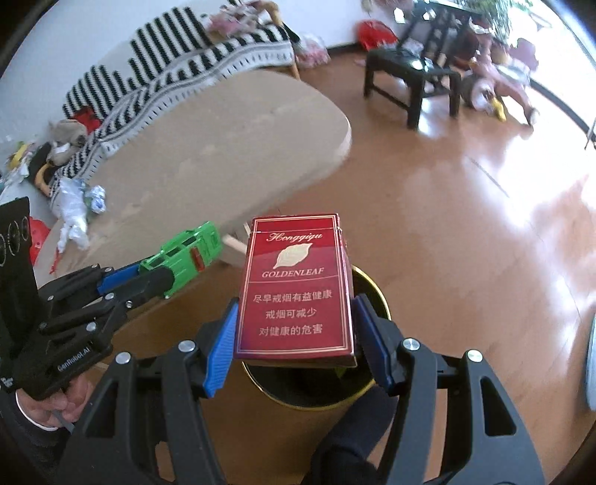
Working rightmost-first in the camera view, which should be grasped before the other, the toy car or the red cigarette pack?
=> the red cigarette pack
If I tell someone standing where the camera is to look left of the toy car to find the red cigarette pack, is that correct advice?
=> no
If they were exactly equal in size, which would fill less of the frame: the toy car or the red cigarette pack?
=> the toy car
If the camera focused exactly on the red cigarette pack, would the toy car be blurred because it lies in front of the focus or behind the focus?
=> behind the focus
